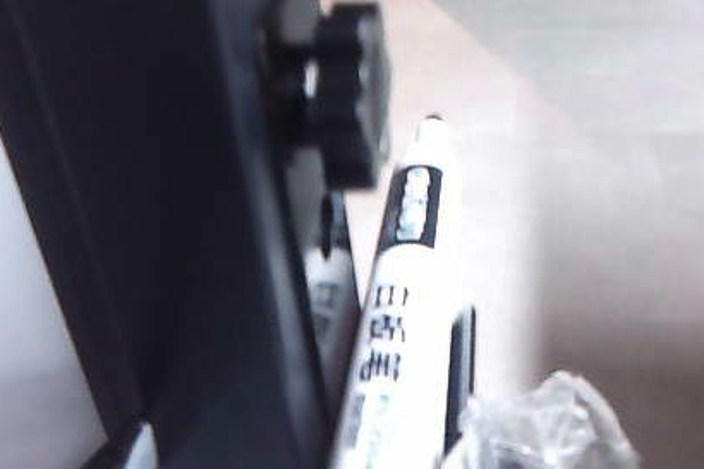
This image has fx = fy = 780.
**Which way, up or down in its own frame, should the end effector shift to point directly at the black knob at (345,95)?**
up

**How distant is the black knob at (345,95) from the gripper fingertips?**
~4.1 cm

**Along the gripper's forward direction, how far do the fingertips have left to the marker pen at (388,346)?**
~1.8 cm

